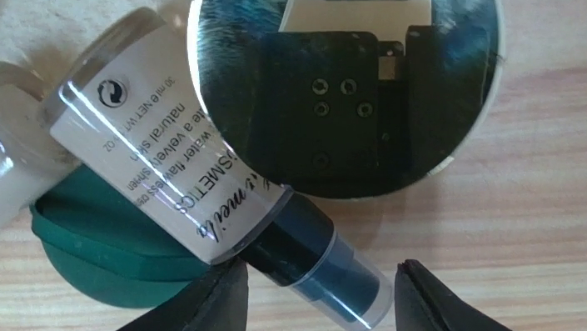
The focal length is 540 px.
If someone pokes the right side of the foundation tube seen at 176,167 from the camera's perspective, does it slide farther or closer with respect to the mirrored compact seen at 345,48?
farther
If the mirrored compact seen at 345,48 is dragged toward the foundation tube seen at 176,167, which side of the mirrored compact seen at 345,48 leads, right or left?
left
